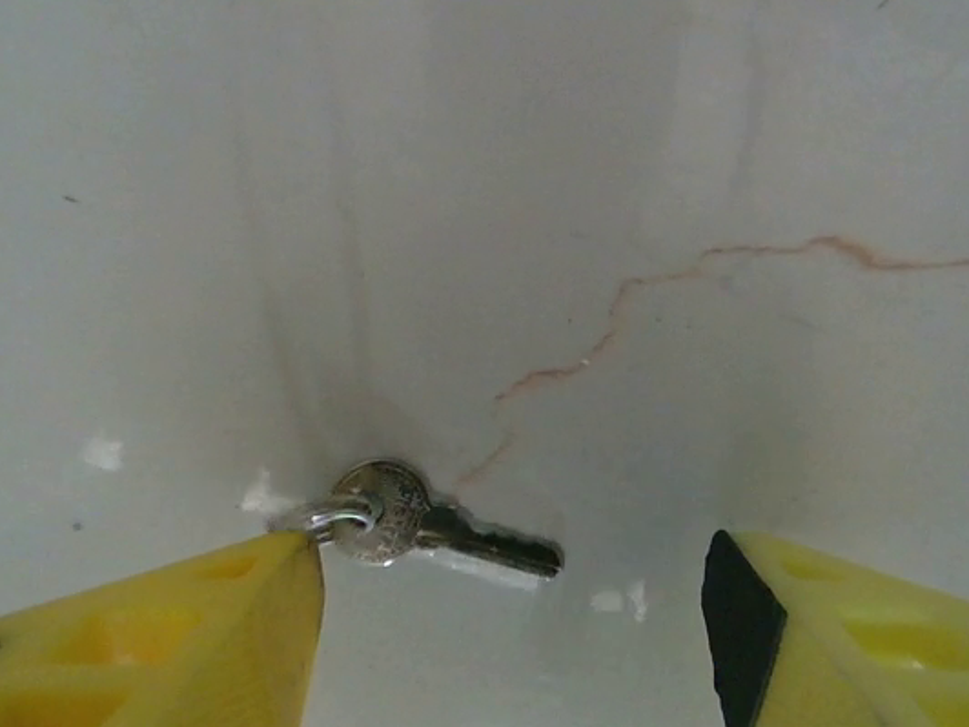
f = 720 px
TCP lateral offset to the key - 14 millimeters to the left
jaw tips to the key forward along the gripper's axis - 8 millimeters
